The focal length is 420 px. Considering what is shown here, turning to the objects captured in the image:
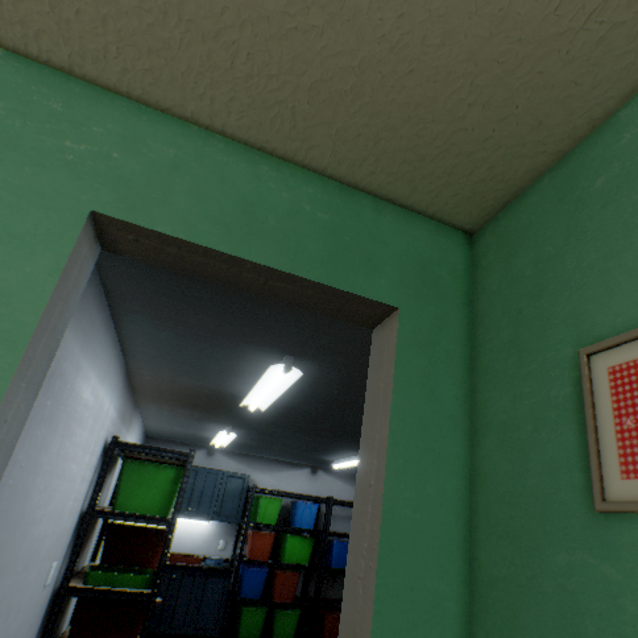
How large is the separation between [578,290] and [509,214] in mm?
468

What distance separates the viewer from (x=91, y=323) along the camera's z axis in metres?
2.00

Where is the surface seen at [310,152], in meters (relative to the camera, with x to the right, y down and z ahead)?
(-0.02, -0.52, 1.37)

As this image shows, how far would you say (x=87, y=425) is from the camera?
8.08 ft

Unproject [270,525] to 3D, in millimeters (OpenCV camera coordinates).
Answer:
(-676, 2965, 5939)

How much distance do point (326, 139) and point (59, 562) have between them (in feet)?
9.92

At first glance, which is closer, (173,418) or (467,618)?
(467,618)

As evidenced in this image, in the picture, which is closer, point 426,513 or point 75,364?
point 426,513

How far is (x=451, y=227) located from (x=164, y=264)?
1007 millimetres

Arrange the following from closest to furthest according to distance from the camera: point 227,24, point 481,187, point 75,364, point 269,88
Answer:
point 227,24, point 269,88, point 481,187, point 75,364

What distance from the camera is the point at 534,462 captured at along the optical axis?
3.23 ft

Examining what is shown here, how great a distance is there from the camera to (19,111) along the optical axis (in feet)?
3.91

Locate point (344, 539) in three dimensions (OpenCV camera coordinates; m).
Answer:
(0.43, 3.64, 6.73)

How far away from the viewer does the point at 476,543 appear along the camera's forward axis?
109 centimetres

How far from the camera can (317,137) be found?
4.31 feet

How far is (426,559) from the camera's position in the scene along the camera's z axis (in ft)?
3.50

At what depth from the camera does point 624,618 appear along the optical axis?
690 mm

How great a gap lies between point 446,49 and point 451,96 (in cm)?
12

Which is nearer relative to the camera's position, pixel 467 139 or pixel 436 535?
pixel 436 535

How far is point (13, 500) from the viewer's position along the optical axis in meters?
1.61

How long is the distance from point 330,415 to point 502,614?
2737 mm

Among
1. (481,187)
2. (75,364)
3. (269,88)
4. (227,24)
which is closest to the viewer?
(227,24)

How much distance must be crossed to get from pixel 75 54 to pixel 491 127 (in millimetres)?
1144
